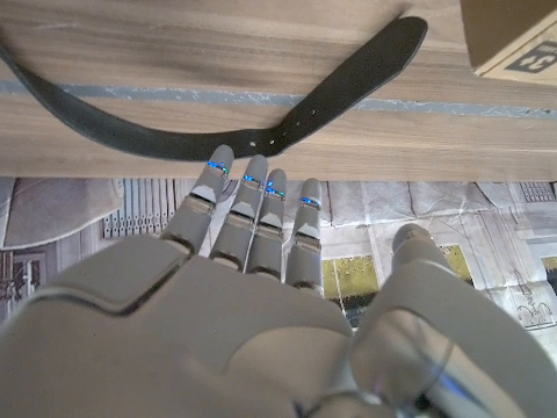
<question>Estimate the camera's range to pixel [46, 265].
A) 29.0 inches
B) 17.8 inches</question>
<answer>B) 17.8 inches</answer>
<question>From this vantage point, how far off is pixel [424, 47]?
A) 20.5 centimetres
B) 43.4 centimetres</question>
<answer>A) 20.5 centimetres</answer>
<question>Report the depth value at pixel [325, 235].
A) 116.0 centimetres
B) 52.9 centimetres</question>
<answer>B) 52.9 centimetres</answer>
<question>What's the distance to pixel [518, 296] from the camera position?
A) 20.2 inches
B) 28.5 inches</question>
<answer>A) 20.2 inches</answer>
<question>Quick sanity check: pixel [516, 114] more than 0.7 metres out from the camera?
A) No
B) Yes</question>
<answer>A) No</answer>
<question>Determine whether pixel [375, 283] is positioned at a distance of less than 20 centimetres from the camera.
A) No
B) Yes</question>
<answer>A) No</answer>
